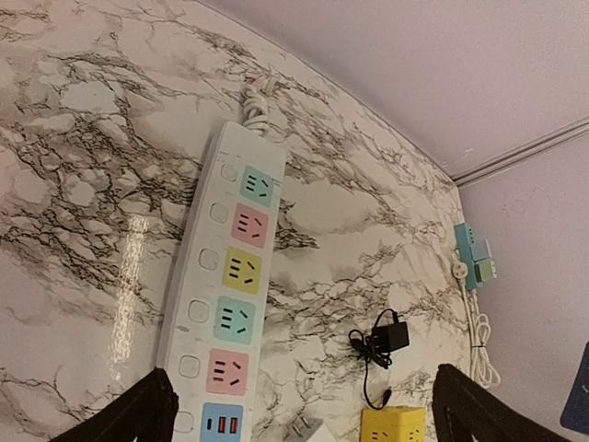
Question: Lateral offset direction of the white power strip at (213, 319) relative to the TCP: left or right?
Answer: left

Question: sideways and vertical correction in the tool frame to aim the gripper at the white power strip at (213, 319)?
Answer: left: 6.6 centimetres, down: 6.9 centimetres

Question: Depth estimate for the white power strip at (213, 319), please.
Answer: roughly 22.1 centimetres

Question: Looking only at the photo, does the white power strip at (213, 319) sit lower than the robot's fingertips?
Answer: no

